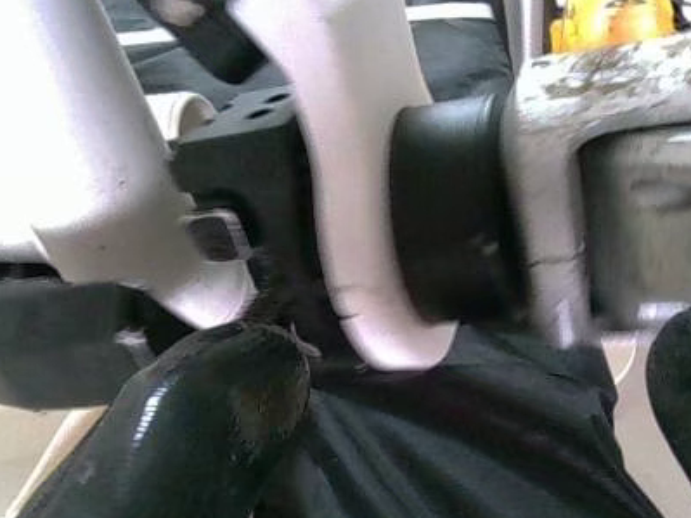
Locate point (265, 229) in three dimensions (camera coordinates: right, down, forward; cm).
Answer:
(-1.4, -0.5, 12.8)

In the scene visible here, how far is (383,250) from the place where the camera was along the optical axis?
122 mm

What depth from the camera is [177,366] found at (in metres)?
0.079

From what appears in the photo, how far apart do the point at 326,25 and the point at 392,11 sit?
0.060 ft

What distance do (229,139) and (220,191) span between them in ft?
0.035

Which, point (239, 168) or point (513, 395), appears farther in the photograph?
point (513, 395)

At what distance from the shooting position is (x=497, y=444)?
272 mm

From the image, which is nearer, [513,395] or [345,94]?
[345,94]

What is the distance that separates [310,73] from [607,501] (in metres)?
0.210

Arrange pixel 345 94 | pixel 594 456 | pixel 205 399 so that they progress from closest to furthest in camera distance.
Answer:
pixel 205 399 → pixel 345 94 → pixel 594 456

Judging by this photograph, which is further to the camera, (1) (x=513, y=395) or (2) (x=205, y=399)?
(1) (x=513, y=395)

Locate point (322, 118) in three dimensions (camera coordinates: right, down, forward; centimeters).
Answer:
(-0.3, -2.2, 11.4)

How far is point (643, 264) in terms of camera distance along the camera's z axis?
11.5cm

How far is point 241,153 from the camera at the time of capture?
0.124 metres

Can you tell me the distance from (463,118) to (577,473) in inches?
7.45

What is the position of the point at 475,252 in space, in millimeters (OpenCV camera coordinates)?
(22, -1, 116)

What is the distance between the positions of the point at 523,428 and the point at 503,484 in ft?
0.081

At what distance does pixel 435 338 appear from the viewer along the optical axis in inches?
5.33

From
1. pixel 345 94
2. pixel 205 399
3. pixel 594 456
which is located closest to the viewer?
pixel 205 399

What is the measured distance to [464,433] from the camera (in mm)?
277

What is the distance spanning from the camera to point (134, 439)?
0.068 m

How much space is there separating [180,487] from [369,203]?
0.065m

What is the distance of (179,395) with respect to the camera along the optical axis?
0.239ft
